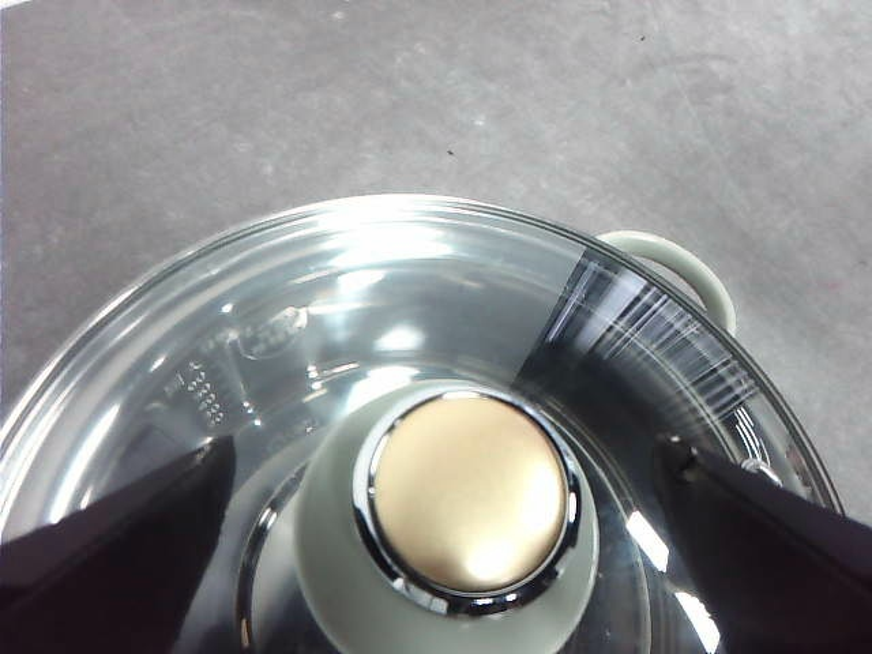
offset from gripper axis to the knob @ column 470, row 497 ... 0.2 inches right / 0.2 inches down
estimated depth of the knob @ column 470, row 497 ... 4.9 inches
